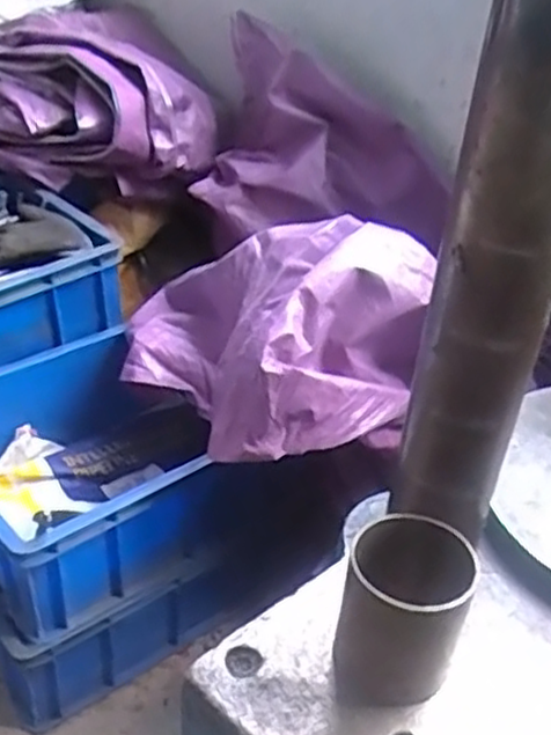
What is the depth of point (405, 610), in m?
0.438
